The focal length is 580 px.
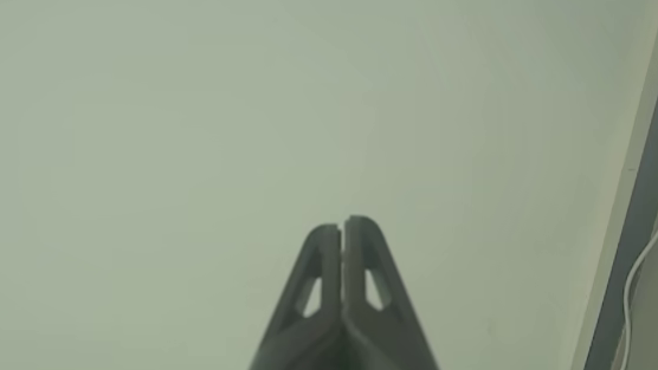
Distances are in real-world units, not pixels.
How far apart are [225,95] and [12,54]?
0.746 feet

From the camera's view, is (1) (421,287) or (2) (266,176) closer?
(2) (266,176)

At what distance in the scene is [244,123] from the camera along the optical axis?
0.689 metres

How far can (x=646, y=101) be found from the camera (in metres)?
0.723

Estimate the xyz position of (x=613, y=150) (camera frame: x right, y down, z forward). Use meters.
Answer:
(0.374, -0.046, 0.762)

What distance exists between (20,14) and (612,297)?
2.821 ft

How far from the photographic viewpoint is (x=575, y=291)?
86.5 centimetres

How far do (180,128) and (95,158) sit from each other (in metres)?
0.108

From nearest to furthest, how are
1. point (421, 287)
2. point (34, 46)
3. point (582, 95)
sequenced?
point (34, 46) < point (582, 95) < point (421, 287)

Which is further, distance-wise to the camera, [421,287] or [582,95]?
[421,287]

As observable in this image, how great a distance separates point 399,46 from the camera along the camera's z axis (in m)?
0.667

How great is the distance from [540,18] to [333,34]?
0.243 meters

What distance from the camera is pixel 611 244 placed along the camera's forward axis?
81.5 centimetres

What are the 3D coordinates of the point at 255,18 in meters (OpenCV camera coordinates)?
(-0.083, -0.184, 0.636)

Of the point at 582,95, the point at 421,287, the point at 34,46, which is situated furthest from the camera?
the point at 421,287

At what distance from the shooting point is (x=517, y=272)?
837 mm

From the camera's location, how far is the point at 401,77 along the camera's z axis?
26.98 inches

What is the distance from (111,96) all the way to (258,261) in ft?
0.919

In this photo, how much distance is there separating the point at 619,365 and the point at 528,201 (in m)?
0.346

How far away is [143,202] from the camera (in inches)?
28.33

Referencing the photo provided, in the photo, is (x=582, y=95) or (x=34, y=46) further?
(x=582, y=95)

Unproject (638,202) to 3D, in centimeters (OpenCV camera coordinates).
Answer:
(42.3, 2.4, 79.0)

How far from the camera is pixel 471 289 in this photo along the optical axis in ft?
2.754
